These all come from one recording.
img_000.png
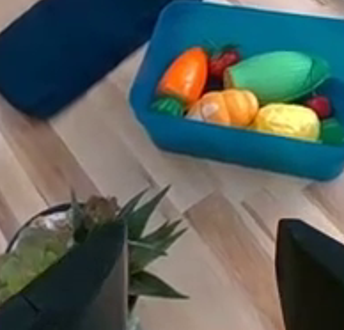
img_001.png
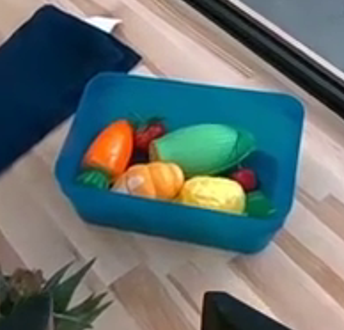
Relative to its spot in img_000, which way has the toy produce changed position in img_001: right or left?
Left
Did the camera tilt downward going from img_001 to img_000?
Yes
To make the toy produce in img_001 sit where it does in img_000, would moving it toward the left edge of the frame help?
No
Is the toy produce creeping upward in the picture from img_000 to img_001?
No
